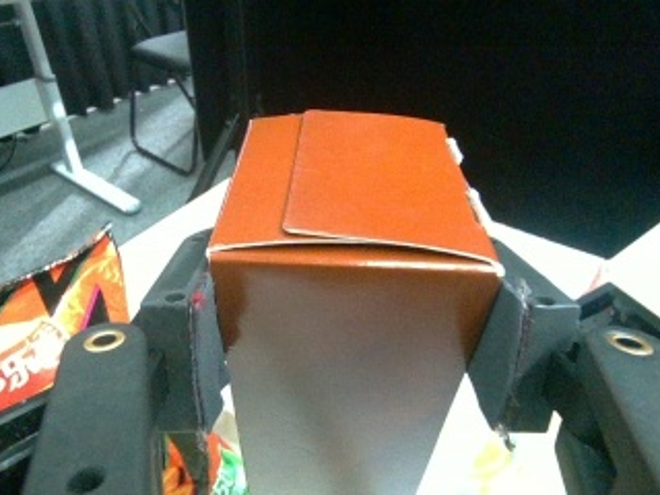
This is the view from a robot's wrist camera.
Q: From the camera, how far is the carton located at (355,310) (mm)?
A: Estimated at 86 millimetres.
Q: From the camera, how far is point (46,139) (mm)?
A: Estimated at 1907 millimetres.
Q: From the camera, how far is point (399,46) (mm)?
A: Estimated at 1238 millimetres.
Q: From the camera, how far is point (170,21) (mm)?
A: Estimated at 2291 millimetres.
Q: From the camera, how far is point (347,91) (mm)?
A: Estimated at 1405 millimetres.
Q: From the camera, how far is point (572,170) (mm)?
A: Estimated at 1223 millimetres.
